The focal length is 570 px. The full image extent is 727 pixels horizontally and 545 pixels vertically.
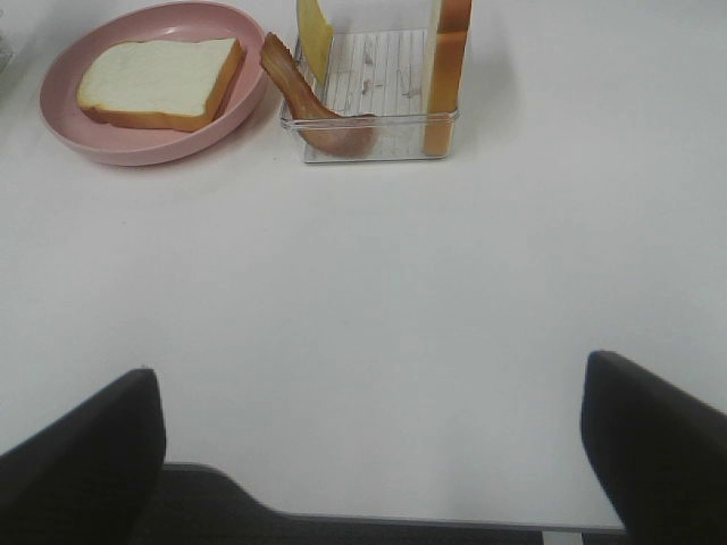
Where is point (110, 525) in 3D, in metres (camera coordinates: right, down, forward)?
(-0.043, 0.046, 0.097)

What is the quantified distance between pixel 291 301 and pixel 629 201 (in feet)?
0.81

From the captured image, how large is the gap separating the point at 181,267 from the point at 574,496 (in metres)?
0.29

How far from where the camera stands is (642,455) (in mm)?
99

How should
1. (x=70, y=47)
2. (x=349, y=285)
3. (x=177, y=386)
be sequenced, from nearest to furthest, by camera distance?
(x=177, y=386), (x=349, y=285), (x=70, y=47)

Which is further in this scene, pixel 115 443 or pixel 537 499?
pixel 537 499

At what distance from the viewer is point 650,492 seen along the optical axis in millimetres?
97

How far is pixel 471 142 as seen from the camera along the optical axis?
1.483 ft

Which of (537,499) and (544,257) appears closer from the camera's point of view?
(537,499)

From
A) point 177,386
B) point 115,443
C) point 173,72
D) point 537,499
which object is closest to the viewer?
point 115,443

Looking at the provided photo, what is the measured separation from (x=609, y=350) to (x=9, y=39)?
658 mm

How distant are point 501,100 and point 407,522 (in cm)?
33.3

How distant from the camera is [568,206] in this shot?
0.41 metres

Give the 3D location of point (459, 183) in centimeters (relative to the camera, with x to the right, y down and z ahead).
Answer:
(7.2, -5.2, 42.9)

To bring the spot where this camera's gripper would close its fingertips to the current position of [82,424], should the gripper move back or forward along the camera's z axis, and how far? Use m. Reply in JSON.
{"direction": "back", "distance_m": 0.027}

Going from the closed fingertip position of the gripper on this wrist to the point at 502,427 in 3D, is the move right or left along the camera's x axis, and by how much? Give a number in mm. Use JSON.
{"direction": "right", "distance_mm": 78}

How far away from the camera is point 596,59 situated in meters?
0.49

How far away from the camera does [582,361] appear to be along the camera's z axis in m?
0.34

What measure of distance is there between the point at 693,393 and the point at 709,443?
11.12 inches

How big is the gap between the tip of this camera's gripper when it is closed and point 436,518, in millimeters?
216

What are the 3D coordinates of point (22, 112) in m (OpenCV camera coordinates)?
(-0.320, -0.130, 0.537)

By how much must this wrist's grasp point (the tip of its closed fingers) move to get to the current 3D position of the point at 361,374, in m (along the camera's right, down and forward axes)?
(-0.002, 0.044, 0.230)

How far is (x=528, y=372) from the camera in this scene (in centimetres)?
34.0

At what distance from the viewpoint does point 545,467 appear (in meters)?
0.31

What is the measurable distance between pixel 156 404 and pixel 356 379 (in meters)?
0.24

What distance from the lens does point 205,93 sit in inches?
18.80

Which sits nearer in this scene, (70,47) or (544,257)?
(544,257)
